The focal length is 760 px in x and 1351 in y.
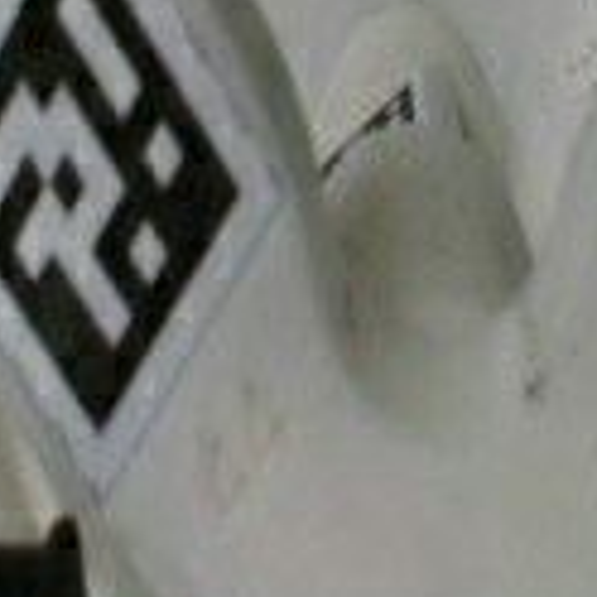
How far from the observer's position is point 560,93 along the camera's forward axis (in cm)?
17.2

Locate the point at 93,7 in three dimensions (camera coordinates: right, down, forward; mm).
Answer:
(-17, -14, 64)

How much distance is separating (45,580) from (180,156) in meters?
0.027

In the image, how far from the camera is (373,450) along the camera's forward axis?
2.80 inches

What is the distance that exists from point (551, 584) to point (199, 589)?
0.110 feet

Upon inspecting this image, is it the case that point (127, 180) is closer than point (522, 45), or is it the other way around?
point (127, 180)

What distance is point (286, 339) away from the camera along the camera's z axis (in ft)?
0.228

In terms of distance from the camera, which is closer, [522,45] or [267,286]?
[267,286]

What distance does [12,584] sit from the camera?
0.076 metres

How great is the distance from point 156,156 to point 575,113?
133 millimetres

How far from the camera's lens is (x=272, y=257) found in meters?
0.068

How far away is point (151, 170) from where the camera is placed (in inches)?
2.63

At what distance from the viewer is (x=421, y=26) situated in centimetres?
17.0

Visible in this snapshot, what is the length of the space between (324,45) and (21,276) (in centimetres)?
11.5

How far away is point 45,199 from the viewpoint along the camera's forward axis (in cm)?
6.8

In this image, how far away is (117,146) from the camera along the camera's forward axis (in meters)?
0.067

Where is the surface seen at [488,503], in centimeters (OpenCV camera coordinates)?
(1.8, 1.1, 7.1)

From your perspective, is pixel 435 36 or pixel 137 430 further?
pixel 435 36

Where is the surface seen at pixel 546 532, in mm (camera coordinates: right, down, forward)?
(23, 12, 71)
